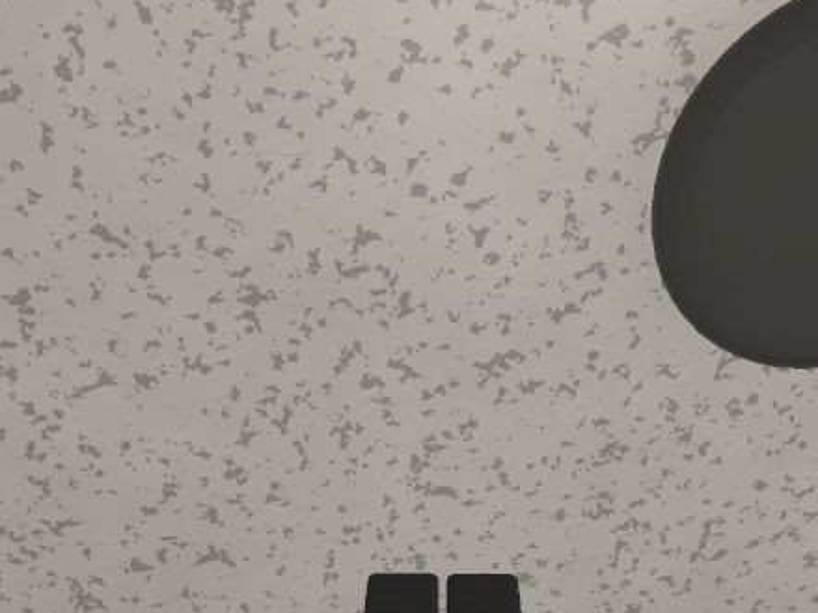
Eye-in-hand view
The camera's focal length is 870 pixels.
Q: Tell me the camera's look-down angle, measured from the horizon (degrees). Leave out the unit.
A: 63
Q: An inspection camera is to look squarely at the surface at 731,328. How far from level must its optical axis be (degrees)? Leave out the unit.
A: 55
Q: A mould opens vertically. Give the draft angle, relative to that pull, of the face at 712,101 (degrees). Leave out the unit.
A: 62
